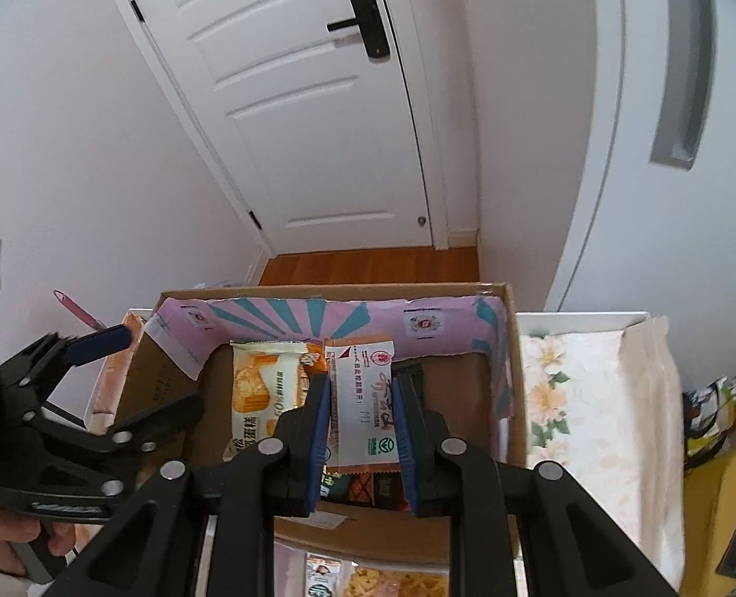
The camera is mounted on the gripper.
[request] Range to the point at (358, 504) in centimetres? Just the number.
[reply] 21
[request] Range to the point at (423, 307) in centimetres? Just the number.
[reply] 22
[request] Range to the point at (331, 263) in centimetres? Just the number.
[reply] 144
